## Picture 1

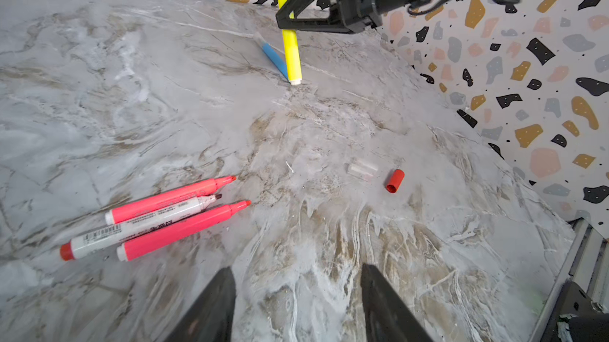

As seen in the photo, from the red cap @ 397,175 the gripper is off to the left.
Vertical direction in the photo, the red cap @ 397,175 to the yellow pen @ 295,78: up.
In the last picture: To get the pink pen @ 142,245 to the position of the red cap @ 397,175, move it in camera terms 11.3 inches right, 1.4 inches up and 6.5 inches forward.
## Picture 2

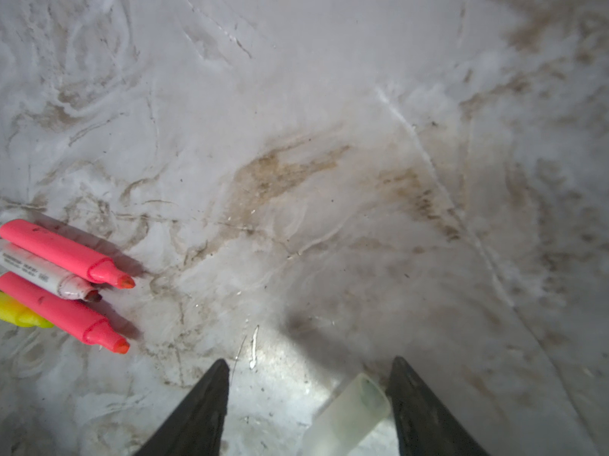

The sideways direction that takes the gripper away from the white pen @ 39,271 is right.
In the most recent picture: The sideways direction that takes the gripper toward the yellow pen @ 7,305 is left.
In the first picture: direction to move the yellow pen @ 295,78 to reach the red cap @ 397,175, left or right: right
